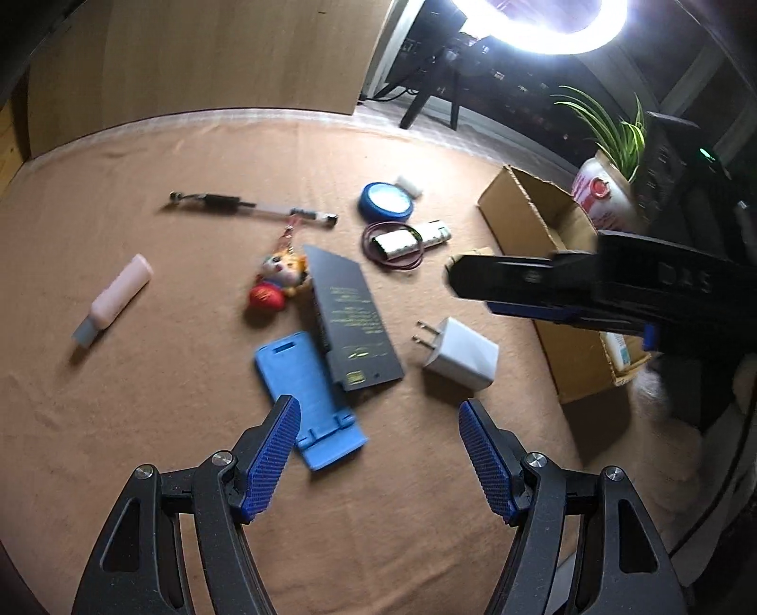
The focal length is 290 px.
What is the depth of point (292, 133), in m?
0.273
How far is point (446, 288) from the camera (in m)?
0.240
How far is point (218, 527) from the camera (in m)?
0.046
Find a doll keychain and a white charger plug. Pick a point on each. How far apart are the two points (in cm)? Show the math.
Doll keychain: at (277, 281), depth ≈ 17.3 cm
White charger plug: at (461, 354), depth ≈ 18.6 cm
Difference in the image plane ≈ 12.6 cm
Depth difference = 18.6 - 17.3 = 1.3 cm
Distance = √(difference in the image plane² + depth difference²) = √(12.6² + 1.3²) = 12.7 cm
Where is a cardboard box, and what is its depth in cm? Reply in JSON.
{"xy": [514, 206], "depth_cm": 26.5}
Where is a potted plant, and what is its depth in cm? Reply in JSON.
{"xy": [601, 188], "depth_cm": 31.8}
